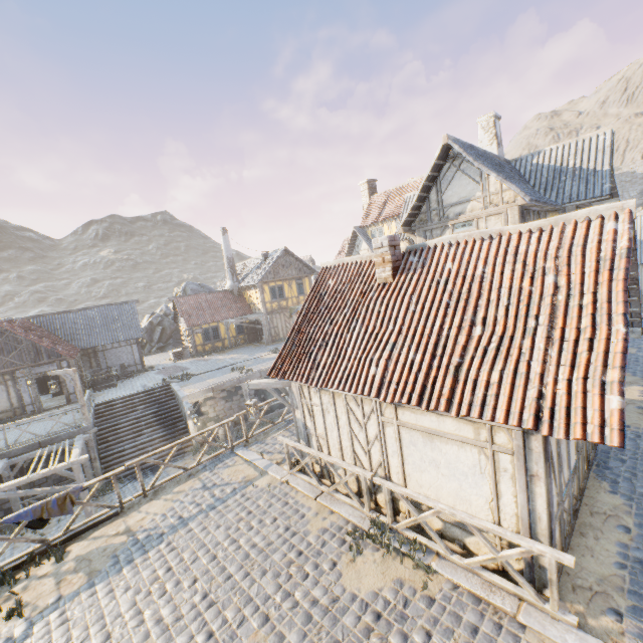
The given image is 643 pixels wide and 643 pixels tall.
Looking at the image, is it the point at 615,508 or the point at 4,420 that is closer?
the point at 615,508

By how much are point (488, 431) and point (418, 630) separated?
3250 millimetres

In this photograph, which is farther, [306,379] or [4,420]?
[4,420]

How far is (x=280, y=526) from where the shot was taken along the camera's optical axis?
297 inches

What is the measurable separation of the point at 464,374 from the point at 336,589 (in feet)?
14.9

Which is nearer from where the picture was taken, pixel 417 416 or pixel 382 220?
pixel 417 416

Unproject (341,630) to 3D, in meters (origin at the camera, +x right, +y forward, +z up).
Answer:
(0.31, 5.16, -4.96)

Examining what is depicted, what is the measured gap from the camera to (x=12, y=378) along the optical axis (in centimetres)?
1920

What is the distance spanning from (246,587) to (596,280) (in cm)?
831

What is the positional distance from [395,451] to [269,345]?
24.5m

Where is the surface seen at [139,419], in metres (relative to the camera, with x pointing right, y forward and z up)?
(-11.19, 19.73, -6.01)

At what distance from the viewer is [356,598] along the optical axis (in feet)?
18.5

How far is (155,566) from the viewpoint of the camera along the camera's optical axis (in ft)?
22.9

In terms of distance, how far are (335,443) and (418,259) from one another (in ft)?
16.9

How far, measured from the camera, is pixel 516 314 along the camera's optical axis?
19.0 feet

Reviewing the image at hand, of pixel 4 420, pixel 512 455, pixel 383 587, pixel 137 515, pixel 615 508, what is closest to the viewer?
pixel 512 455

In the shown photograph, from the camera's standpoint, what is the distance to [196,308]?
31.1 metres

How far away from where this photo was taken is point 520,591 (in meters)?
5.13

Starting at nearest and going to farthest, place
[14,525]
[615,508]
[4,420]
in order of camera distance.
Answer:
[615,508], [14,525], [4,420]

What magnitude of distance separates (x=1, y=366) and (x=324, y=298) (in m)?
20.9

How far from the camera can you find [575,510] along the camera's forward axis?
6.54 meters

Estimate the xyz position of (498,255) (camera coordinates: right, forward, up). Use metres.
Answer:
(3.75, 6.80, 1.39)

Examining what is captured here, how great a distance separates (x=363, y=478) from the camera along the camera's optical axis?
7.18m
